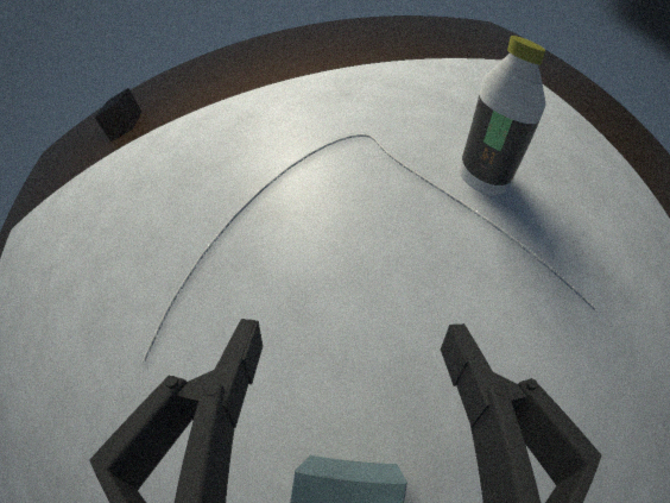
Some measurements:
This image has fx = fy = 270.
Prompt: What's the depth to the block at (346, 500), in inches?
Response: 3.9

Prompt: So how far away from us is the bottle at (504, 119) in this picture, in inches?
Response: 6.9

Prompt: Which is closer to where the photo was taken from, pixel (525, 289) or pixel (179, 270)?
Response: pixel (525, 289)

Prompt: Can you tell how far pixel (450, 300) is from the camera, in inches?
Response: 7.8

